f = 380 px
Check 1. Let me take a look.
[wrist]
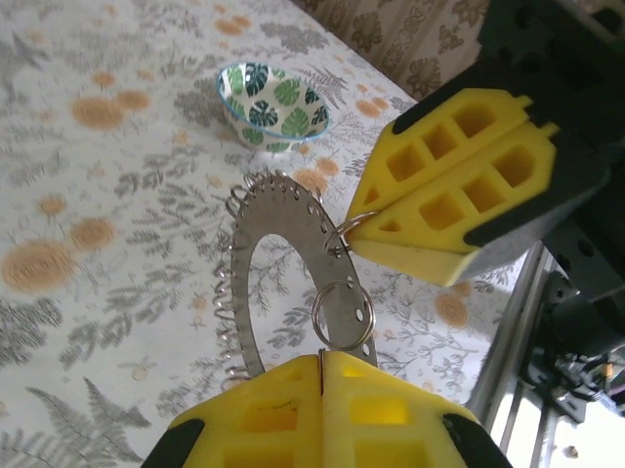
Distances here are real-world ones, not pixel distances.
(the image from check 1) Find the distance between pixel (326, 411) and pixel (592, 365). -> Going straight from pixel (326, 411) to pixel (592, 365) covers 47 cm.
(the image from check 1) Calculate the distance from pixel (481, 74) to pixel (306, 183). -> Pixel (481, 74) and pixel (306, 183) are 31 cm apart.
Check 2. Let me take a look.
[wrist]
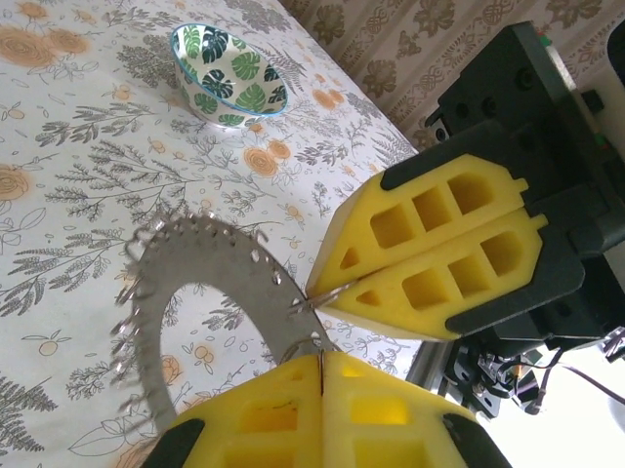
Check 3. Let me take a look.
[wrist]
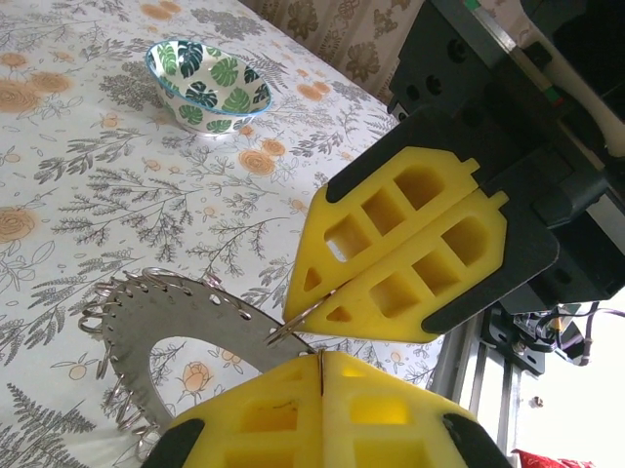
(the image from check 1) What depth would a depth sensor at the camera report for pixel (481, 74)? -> From where the picture was taken, pixel (481, 74) is about 11 cm away.
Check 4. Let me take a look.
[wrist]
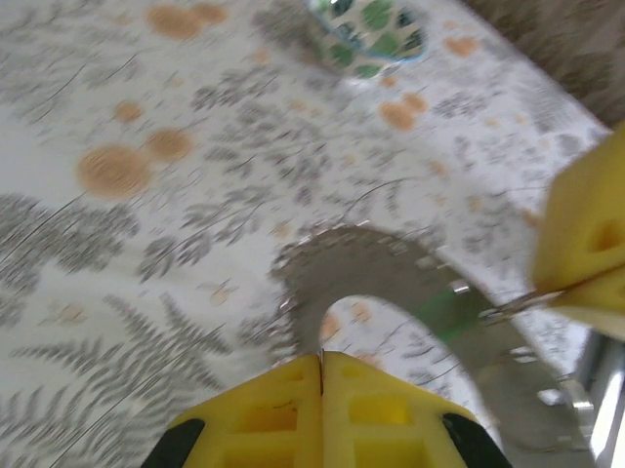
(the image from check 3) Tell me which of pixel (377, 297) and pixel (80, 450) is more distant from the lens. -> Seen from the camera, of pixel (377, 297) and pixel (80, 450) the further one is pixel (80, 450).
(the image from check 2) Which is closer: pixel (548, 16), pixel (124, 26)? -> Between pixel (548, 16) and pixel (124, 26), the lens is nearest to pixel (124, 26).
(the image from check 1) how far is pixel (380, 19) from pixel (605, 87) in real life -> The distance separating pixel (605, 87) and pixel (380, 19) is roughly 68 cm.
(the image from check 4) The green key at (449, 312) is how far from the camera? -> From where the picture was taken, the green key at (449, 312) is about 11 cm away.
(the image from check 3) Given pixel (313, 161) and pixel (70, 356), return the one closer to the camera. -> Between pixel (313, 161) and pixel (70, 356), the one closer to the camera is pixel (70, 356).
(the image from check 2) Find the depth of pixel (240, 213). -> The camera depth at pixel (240, 213) is 35 cm.
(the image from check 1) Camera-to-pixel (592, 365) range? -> Pixel (592, 365) sits 41 cm from the camera.
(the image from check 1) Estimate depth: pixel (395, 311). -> The distance between the camera and pixel (395, 311) comes out to 36 cm.
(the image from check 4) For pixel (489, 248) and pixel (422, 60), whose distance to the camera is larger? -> Between pixel (489, 248) and pixel (422, 60), the object deeper in the scene is pixel (422, 60).
